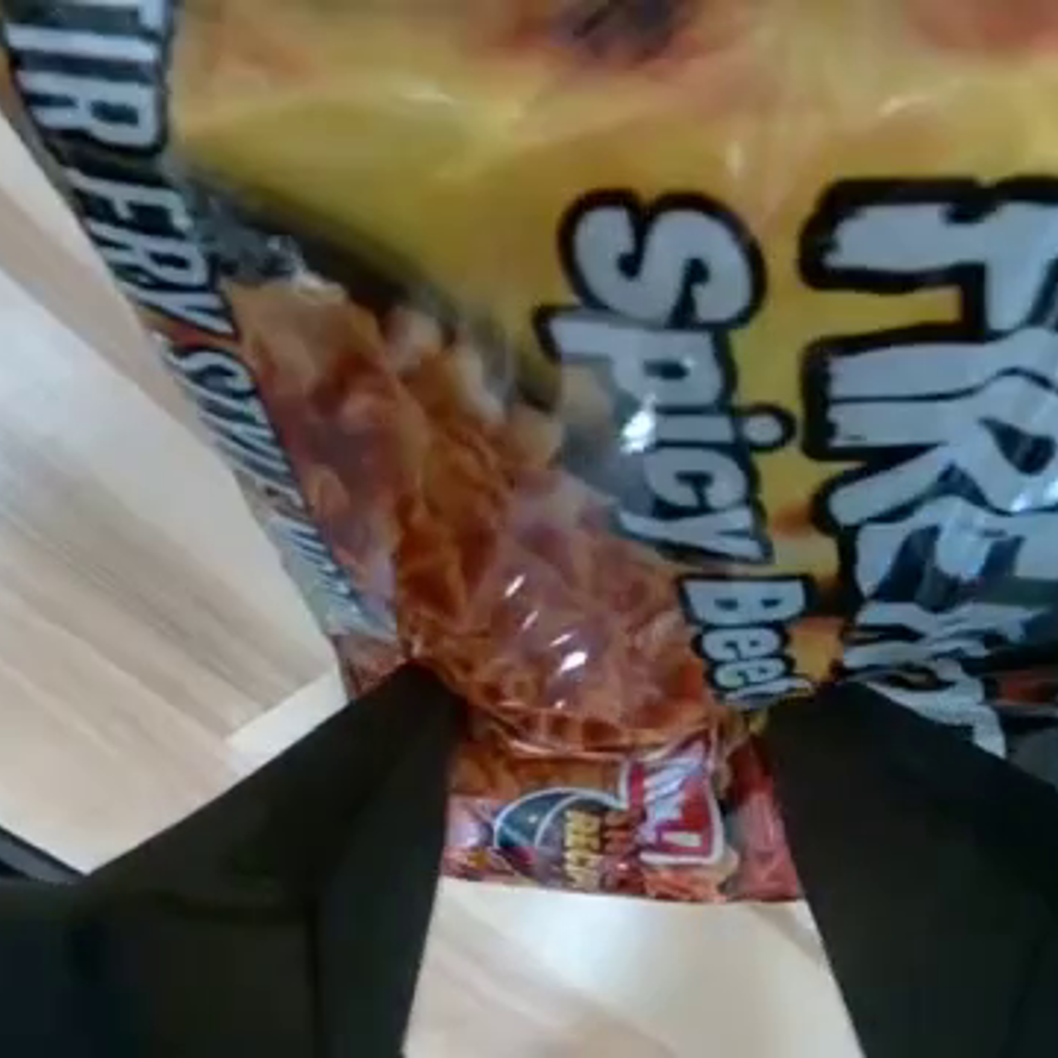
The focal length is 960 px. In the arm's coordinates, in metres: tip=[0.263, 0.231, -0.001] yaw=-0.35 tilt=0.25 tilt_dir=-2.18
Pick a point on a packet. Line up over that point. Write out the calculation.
Packet: at (786, 351)
Where the gripper would land: (623, 695)
Offset right in the image ≈ 0.007 m
Offset up in the image ≈ 0.054 m
Image right, in the arm's axes = (cos(yaw), sin(yaw)) = (cos(-0.35), sin(-0.35)) = (0.939, -0.343)
Image up, in the arm's axes = (-sin(yaw), cos(yaw)) = (0.343, 0.939)
Move = offset right × image right + offset up × image up = 0.007 × (0.939, -0.343) + 0.054 × (0.343, 0.939) = (0.025, 0.048) m
New position = tip + move = (0.263, 0.231) + (0.025, 0.048) = (0.288, 0.279) m
Length of the move = √(0.025² + 0.048²) = 0.054 m
Lined up already (within 0.02 m)? 0.054 ≥ 0.02, so no
